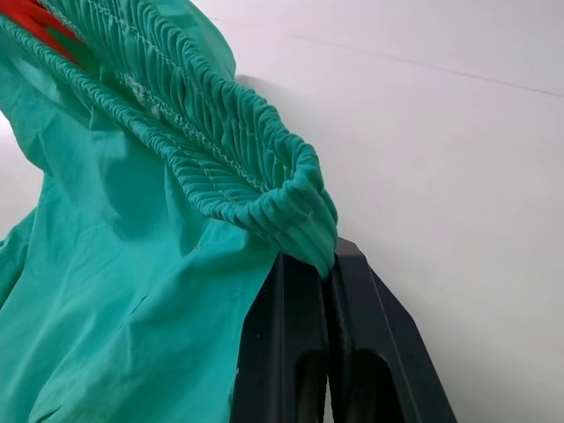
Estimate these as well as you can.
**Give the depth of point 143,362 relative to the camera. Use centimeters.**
Approximately 11.0 centimeters.

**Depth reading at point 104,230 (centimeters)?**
Point 104,230 sits about 19.9 centimeters away.

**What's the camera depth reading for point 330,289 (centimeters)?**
Roughly 6.7 centimeters from the viewpoint.

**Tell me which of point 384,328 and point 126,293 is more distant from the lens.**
The more distant is point 126,293.

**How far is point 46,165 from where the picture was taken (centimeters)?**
Somewhere near 21.5 centimeters.

